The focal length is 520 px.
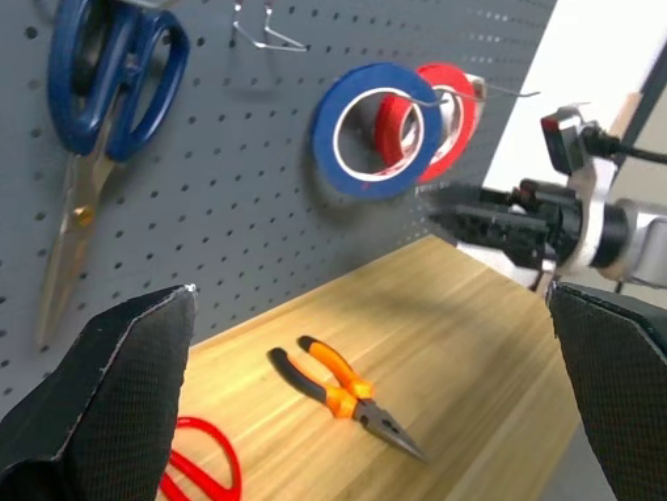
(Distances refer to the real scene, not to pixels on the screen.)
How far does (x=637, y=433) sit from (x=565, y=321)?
2.8cm

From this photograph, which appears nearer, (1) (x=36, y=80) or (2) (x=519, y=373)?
(1) (x=36, y=80)

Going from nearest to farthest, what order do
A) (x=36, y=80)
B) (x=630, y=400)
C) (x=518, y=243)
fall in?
(x=630, y=400) → (x=36, y=80) → (x=518, y=243)

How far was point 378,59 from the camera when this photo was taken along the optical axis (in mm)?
441

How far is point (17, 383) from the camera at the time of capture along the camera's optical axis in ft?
1.07

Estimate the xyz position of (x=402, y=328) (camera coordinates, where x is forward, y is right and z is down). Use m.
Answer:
(0.545, 0.072, 0.083)

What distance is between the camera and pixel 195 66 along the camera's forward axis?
0.31 meters

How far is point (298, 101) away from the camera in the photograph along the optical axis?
394 mm

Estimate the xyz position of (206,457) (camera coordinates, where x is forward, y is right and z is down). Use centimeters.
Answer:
(36.5, -9.1, 14.8)

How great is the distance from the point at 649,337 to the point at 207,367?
400mm

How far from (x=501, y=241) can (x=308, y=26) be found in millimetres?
204

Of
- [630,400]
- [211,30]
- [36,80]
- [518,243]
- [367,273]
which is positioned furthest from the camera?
[367,273]

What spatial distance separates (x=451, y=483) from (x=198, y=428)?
19.9cm

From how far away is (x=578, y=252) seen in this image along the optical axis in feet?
1.20

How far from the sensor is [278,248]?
0.48 metres

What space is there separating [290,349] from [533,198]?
246 mm

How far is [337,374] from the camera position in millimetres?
456

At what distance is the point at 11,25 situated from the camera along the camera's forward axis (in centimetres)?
22.2

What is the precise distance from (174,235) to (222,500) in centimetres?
18.2

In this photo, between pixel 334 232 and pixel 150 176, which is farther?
pixel 334 232

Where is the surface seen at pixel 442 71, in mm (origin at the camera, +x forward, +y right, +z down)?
(490, 102, -168)

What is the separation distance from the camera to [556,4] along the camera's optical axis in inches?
26.14

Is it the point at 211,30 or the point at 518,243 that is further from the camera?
the point at 518,243
